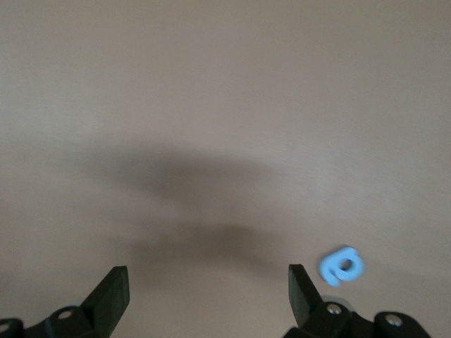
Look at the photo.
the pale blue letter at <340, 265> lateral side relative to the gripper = right
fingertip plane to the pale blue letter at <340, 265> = 5.8 cm
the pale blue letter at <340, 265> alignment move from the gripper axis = 10.6 cm to the right and 2.7 cm down
